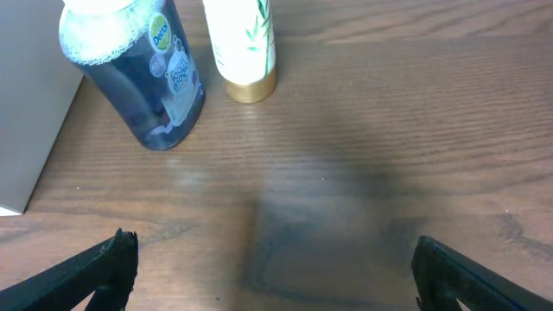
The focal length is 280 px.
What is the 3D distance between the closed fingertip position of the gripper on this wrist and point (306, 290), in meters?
0.089

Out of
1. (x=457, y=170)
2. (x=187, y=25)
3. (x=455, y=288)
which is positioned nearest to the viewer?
(x=455, y=288)

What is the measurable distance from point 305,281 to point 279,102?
14.2 cm

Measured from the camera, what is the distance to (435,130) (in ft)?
0.722

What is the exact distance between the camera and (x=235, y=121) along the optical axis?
234 mm

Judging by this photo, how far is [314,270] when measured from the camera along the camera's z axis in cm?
17.3

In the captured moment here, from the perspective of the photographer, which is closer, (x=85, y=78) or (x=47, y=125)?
(x=47, y=125)

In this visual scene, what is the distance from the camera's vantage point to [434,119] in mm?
225

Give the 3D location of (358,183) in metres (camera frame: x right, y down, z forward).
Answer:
(0.060, 0.021, 0.200)

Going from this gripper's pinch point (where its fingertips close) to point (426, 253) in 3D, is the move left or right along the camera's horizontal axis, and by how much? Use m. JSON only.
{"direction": "right", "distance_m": 0.048}

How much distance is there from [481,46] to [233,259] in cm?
29.5

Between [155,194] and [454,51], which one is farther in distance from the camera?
[454,51]

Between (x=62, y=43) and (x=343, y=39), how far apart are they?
232 mm

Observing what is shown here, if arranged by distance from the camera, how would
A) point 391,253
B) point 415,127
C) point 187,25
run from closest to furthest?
point 391,253 → point 415,127 → point 187,25

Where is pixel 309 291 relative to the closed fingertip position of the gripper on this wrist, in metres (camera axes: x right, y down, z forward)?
(0.022, 0.047, 0.072)

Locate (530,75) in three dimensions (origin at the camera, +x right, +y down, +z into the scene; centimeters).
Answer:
(22.5, -6.9, 24.4)

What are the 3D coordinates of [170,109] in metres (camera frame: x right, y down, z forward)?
(-0.074, -0.032, 0.199)

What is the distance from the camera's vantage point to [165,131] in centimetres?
20.7

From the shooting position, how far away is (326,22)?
11.56 inches

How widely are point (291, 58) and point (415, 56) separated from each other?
116 millimetres

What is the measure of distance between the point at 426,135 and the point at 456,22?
15.3cm

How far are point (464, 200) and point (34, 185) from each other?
1.026 ft

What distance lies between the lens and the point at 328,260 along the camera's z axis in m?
0.175

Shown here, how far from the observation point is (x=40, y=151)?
217 millimetres

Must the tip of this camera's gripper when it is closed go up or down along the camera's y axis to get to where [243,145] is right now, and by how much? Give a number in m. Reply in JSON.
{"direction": "up", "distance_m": 0.042}

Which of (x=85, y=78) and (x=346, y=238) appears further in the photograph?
(x=85, y=78)

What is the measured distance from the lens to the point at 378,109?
0.233 meters
